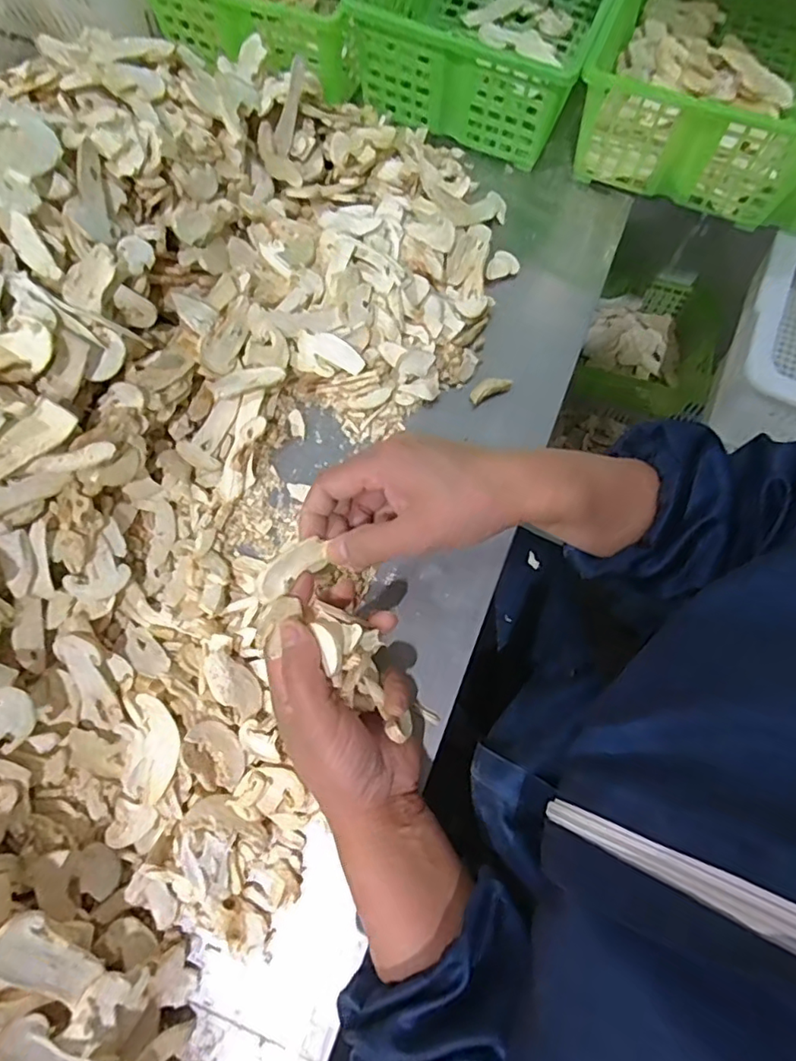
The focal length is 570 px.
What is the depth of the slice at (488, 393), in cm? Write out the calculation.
Opposite edges: (469, 400), (511, 380)
Actual size ~ 4.0 cm
Apparent size = sqrt((511 - 469)**2 + (400 - 380)**2) = 47 px
Depth = focal length * actual size / apparent size = 570 * 4.0 / 47 = 48.5 cm
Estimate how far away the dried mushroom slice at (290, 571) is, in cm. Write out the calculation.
Opposite edges: (258, 588), (326, 543)
Actual size ~ 5.0 cm
Apparent size = sqrt((326 - 258)**2 + (588 - 543)**2) = 82 px
Depth = focal length * actual size / apparent size = 570 * 5.0 / 82 = 34.8 cm
